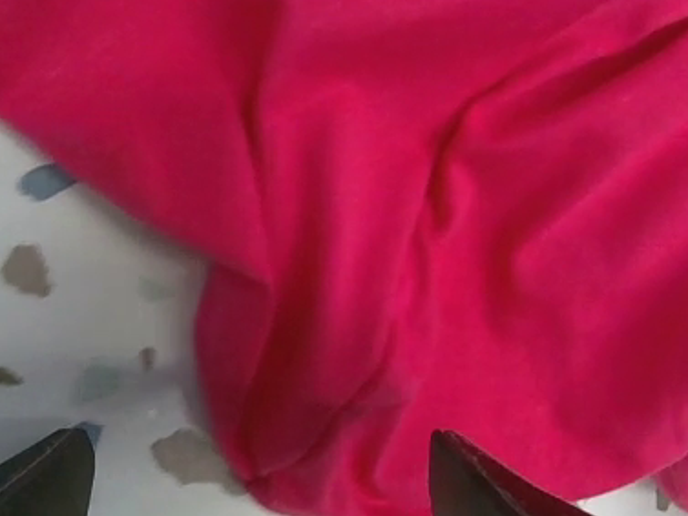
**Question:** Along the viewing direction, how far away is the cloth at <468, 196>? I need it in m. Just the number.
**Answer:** 0.161

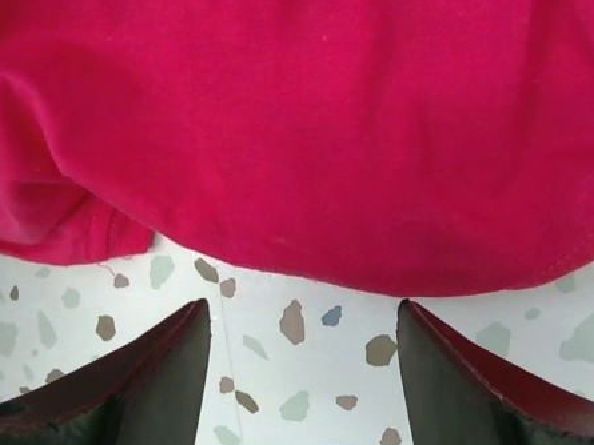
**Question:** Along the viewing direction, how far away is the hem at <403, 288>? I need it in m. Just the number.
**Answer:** 0.192

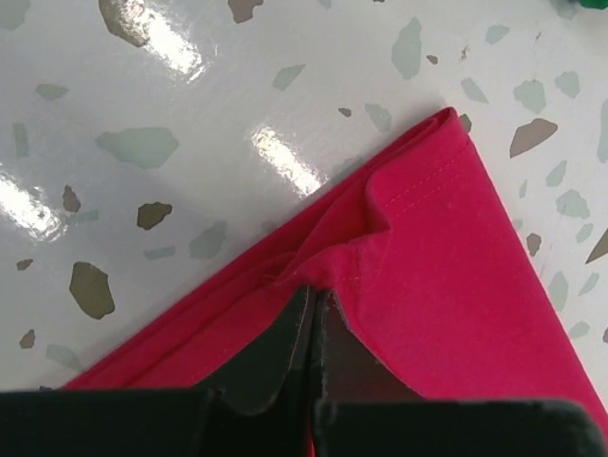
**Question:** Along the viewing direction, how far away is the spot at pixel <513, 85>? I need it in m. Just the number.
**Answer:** 0.191

